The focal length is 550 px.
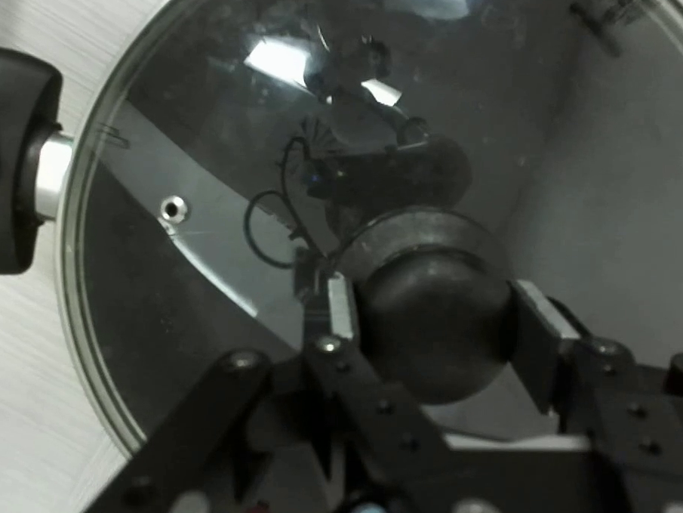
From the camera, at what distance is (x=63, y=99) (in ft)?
0.954

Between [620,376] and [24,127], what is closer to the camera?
[620,376]

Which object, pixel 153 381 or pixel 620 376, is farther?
pixel 153 381

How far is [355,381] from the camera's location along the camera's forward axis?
111 millimetres

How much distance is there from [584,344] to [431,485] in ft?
0.223

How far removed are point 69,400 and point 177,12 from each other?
0.252 meters

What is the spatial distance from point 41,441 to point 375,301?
0.290 metres

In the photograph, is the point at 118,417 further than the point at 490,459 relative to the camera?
Yes

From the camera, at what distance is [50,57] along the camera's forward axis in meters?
0.288

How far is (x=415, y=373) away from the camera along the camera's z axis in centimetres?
15.7

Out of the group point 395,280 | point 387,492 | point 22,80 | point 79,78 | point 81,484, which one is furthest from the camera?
point 81,484

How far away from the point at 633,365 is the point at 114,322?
172 millimetres

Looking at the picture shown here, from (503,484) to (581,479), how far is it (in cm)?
1.4

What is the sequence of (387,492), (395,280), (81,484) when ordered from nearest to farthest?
(387,492)
(395,280)
(81,484)

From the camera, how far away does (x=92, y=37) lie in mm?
286

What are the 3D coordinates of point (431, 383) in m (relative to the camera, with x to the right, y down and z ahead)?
(0.025, 0.036, 0.158)

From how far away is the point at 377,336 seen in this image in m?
0.155

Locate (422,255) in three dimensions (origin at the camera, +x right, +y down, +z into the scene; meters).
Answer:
(0.023, 0.000, 0.157)

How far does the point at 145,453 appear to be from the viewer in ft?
0.297

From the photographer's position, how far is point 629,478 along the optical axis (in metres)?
0.080

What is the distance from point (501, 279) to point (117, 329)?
14.1 cm

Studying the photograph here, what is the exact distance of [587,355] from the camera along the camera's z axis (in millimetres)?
125

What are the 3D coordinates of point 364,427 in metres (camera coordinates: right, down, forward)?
(0.004, 0.029, 0.093)
